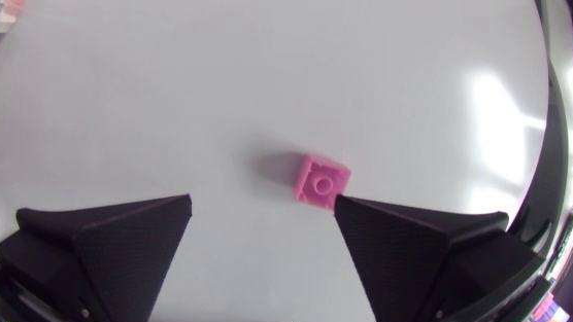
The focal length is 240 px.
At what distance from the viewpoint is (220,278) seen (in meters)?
0.20

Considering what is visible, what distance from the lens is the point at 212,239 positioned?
19.1cm

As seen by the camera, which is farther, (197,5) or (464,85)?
(464,85)

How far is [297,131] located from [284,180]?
0.04 meters

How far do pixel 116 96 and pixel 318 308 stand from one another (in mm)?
292

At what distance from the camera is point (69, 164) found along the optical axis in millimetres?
161

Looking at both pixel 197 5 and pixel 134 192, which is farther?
pixel 134 192

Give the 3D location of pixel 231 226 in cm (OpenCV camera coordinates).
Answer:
(-4.5, 5.6, 18.8)

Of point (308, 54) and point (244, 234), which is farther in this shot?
point (244, 234)

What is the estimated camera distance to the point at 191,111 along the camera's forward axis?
0.16 m

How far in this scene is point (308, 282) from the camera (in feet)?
0.70

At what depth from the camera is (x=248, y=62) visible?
155 mm

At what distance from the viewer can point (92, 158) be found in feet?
0.53

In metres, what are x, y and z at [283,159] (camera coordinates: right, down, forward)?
(-0.002, -0.001, 0.176)

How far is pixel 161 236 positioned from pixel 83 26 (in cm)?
21.1

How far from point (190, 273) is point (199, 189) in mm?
96

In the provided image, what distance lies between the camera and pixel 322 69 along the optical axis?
0.527 ft
